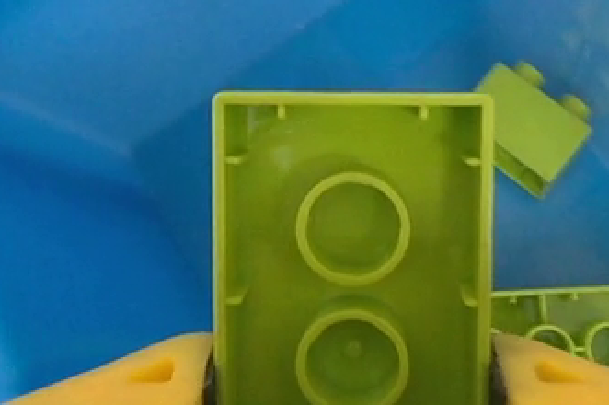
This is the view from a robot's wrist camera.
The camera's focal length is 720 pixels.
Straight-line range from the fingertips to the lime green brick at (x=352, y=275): 19 mm.
